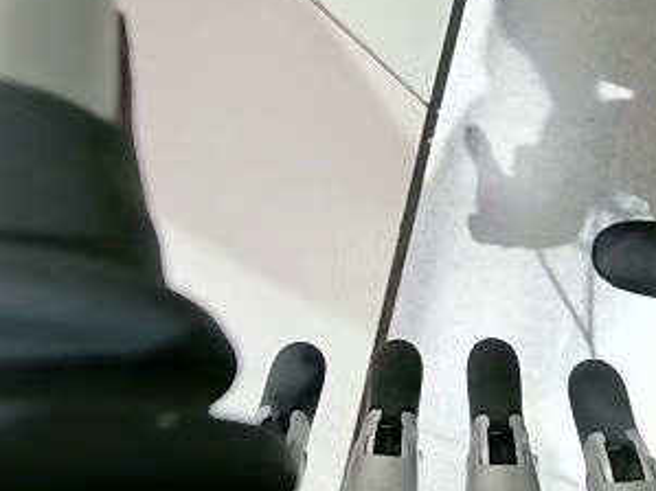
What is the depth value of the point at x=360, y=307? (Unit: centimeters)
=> 57.1
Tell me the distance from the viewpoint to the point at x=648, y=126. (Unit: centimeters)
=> 61.2
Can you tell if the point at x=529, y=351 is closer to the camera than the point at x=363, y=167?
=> no
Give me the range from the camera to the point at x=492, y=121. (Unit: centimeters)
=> 65.8
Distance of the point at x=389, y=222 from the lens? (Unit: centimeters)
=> 58.5
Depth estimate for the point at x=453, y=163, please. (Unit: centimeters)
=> 66.7
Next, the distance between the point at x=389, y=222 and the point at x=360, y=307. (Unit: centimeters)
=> 7.7
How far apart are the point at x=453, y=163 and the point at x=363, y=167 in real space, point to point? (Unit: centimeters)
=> 18.0
